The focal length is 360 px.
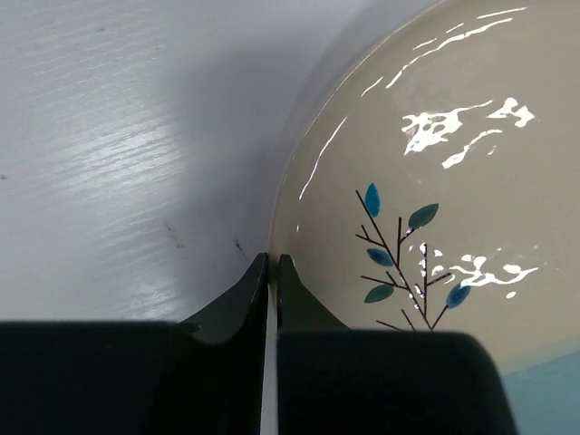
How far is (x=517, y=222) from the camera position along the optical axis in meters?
0.157

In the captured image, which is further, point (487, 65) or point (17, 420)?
point (487, 65)

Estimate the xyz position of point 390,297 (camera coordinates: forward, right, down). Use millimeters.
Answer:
(161, 46, 35)

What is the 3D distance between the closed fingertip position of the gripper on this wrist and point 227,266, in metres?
0.022

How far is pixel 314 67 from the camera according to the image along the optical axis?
0.464 feet

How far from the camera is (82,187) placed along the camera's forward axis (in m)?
0.135

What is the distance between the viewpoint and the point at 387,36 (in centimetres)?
13.8

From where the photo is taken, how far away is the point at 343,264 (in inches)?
6.08

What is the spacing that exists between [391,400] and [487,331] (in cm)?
17.3

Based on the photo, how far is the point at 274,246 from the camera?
153mm

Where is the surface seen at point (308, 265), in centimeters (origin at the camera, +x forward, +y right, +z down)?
(15.4, 0.9, 2.0)

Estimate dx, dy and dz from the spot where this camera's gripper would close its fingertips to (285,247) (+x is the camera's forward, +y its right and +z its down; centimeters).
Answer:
(0.3, 0.5, -0.6)

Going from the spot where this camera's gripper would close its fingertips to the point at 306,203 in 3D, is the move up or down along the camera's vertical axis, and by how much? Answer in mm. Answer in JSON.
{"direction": "up", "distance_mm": 24}

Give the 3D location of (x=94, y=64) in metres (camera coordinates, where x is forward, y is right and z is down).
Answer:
(0.126, -0.070, -0.056)

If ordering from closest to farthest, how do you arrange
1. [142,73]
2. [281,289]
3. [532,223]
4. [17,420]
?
1. [17,420]
2. [281,289]
3. [142,73]
4. [532,223]

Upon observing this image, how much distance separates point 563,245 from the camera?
16.3 cm

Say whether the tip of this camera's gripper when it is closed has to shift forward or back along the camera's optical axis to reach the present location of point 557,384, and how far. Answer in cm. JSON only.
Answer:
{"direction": "forward", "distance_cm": 3.7}

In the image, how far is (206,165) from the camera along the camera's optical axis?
14.3 centimetres

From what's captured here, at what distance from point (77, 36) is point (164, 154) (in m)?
0.049

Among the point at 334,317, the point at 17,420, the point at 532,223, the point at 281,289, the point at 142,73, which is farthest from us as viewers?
the point at 532,223

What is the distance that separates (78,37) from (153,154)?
0.152 feet

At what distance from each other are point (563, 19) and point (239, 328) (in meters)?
0.164

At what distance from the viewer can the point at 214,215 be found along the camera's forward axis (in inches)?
5.83

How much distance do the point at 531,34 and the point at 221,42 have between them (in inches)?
4.68

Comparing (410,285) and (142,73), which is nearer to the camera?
(142,73)

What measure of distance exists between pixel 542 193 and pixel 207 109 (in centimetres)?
14.7

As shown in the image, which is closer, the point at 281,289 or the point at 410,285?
the point at 281,289
